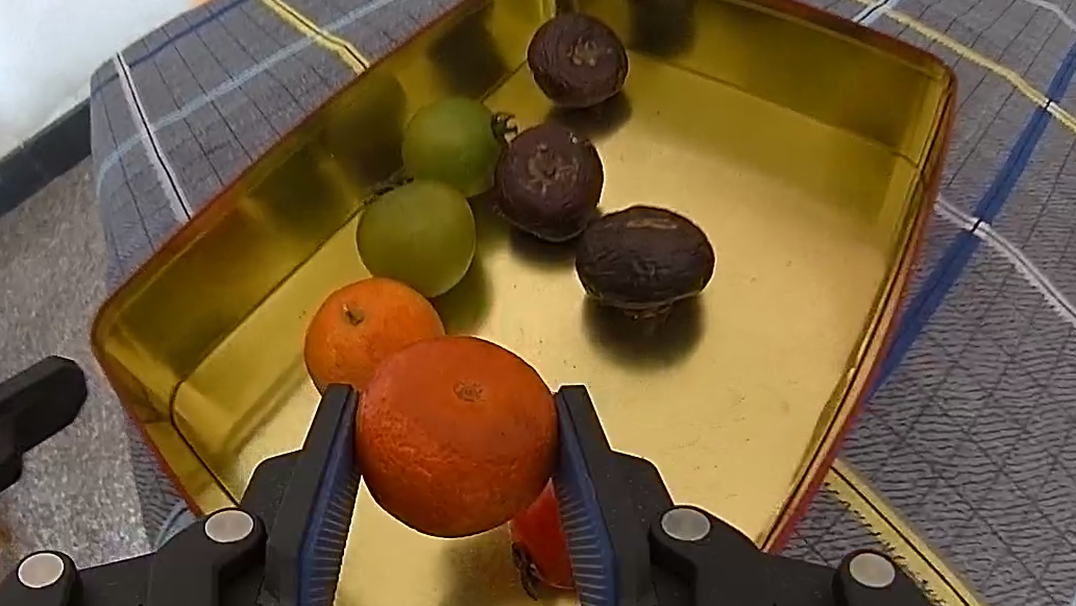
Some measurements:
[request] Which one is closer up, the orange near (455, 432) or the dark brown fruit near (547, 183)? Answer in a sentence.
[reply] Looking at the orange near (455, 432) and the dark brown fruit near (547, 183), the camera sits closer to the orange.
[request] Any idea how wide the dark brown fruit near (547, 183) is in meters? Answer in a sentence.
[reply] The breadth of the dark brown fruit near (547, 183) is about 0.035 metres.
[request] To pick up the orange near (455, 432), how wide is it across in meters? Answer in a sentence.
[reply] A gripper closing on the orange near (455, 432) needs an opening of about 0.034 metres.
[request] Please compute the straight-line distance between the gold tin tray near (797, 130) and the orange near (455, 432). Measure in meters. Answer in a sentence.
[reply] Measured point to point, the gold tin tray near (797, 130) and the orange near (455, 432) are 0.189 metres apart.
